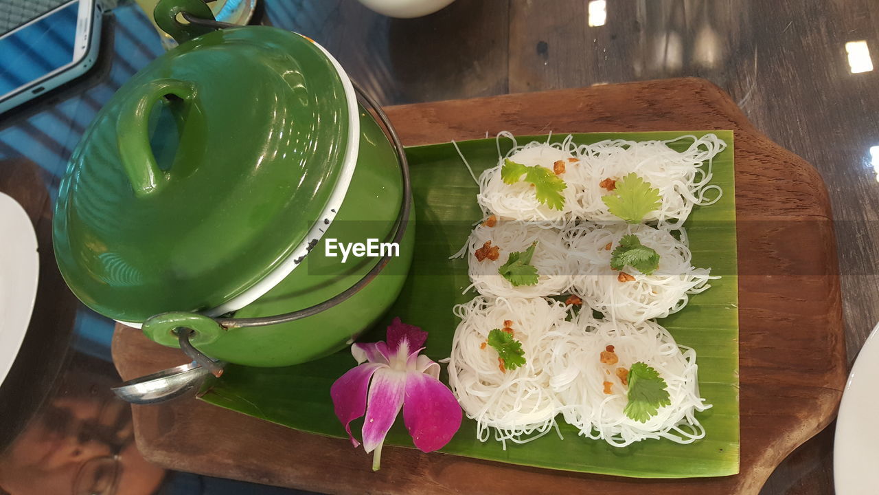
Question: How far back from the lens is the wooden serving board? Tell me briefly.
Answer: 28.1 centimeters from the camera.

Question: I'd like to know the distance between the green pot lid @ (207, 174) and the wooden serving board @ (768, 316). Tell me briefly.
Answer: About 26.4 centimeters.

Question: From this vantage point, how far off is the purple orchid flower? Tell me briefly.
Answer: Roughly 27.8 centimeters.

